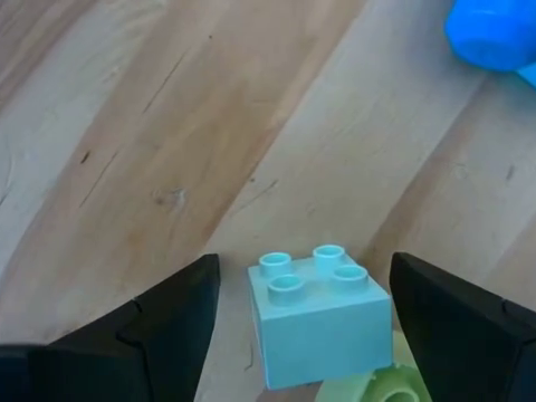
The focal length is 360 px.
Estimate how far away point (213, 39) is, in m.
0.094
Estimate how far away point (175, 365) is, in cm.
7.2
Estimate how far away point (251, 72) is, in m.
0.097
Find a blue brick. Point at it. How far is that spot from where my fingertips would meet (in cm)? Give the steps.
Where the fingertips would meet: at (308, 267), depth ≈ 11.0 cm
Blue brick: at (322, 305), depth ≈ 8.3 cm
Ahead = object depth - fingertip depth = 8.3 - 11.0 = -2.7 cm
Right of the fingertips ≈ 0.1 cm
Down from the fingertips ≈ 0.4 cm
Straight-line distance = √(ahead² + right² + down²) = √((-2.7)² + 0.1² + 0.4²) = 2.7 cm
